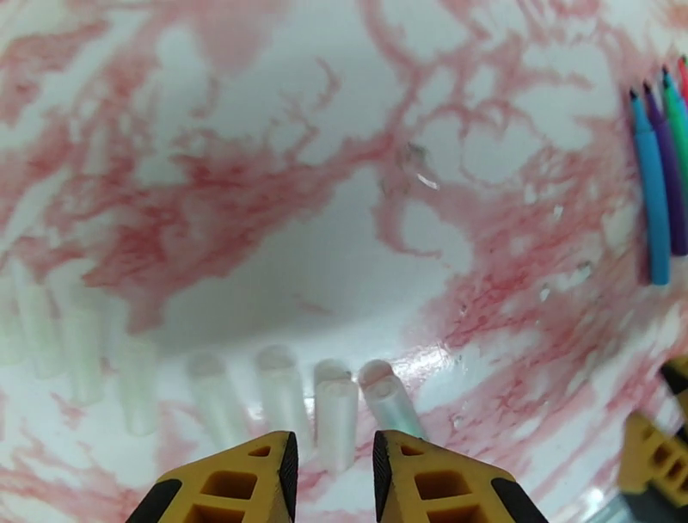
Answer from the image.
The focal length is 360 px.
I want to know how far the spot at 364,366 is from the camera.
Around 13.4 cm.
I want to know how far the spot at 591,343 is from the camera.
Around 15.8 cm.
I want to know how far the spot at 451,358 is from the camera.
Around 14.1 cm.
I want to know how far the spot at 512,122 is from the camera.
Around 12.6 cm.
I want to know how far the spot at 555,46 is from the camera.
Around 12.3 cm.
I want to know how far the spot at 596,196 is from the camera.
Around 14.1 cm.
